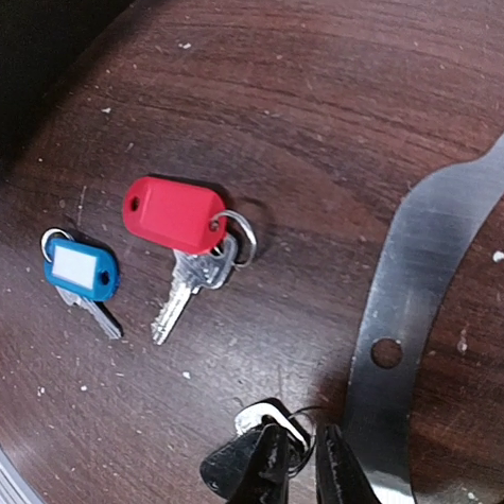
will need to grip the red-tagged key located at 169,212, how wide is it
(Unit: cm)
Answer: 2.2 cm
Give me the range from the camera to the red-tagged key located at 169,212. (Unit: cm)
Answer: 11.8 cm
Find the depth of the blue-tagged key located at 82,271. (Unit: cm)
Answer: 13.4 cm
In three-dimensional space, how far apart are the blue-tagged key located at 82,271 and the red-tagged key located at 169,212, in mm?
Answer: 55 mm
